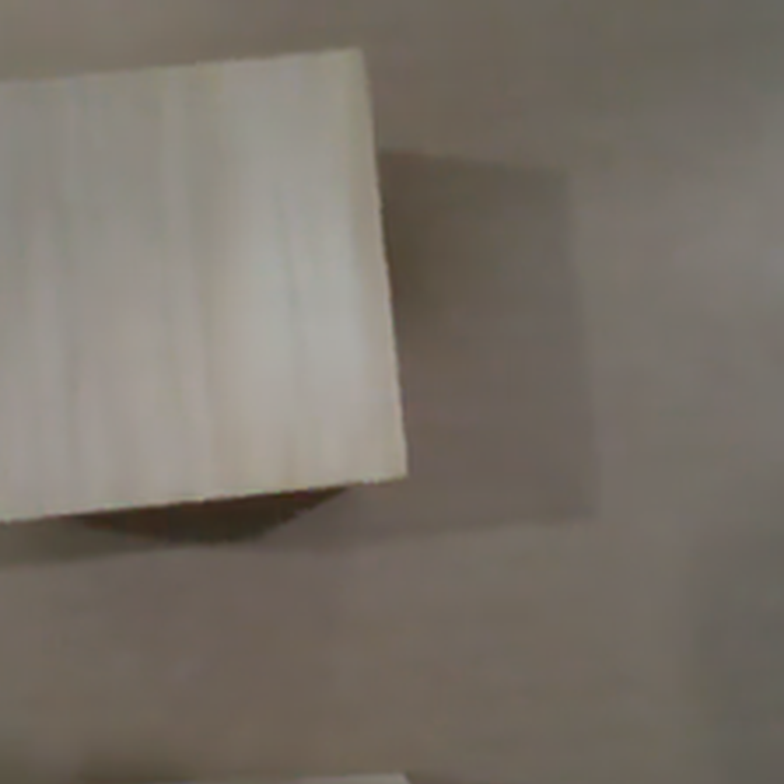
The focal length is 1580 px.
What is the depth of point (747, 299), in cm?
28.4
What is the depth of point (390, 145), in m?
0.281
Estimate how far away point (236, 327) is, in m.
0.220
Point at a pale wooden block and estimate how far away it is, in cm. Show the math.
Pixel: (169, 236)
Edges: (153, 70), (197, 498)
Apparent size = √((197 - 153)² + (498 - 70)²) = 430 px
True size ≈ 6.0 cm
Distance = focal length · true size / apparent size = 1580 · 6.0 / 430 = 22.0 cm
